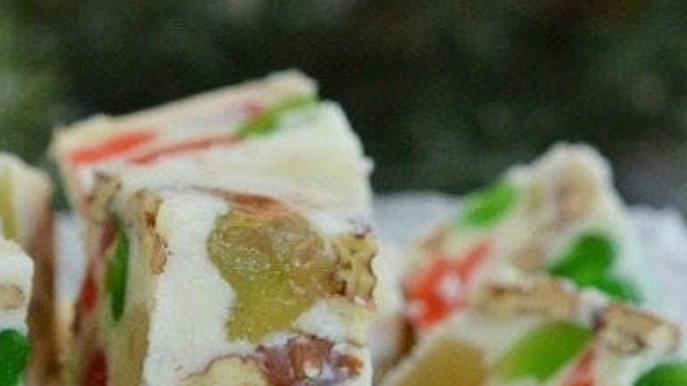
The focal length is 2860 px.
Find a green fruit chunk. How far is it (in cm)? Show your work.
Pixel: (269, 268)
Edges: (257, 205), (280, 331)
Span in pixels = √((280 - 257)² + (331 - 205)²) = 128 px
Real span ≈ 1.2 cm
Distance = focal length × real span / span in pixels = 2860 × 1.2 / 128 = 26.8 cm
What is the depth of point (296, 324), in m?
0.273
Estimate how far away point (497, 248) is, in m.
0.336
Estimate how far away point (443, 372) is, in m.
0.309
